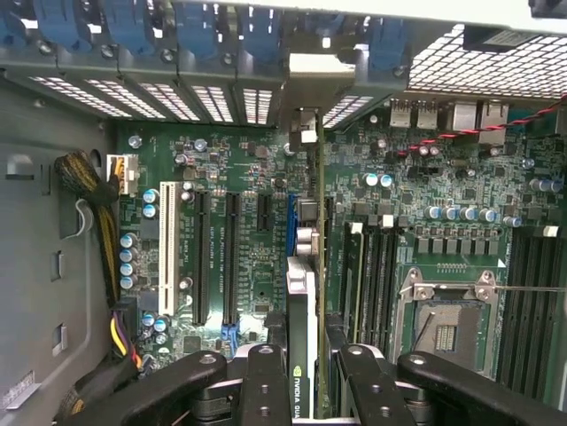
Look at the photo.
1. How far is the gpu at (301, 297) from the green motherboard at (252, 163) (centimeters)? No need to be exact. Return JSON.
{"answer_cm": 12}
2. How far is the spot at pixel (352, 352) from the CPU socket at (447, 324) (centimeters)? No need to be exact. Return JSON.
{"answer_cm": 18}
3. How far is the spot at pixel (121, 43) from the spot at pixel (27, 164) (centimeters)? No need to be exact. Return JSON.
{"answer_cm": 8}
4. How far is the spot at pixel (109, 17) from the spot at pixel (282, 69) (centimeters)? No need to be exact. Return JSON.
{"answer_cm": 6}
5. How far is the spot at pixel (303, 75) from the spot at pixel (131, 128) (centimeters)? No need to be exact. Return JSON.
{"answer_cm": 15}
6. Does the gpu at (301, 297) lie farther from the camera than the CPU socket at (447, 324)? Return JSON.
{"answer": false}
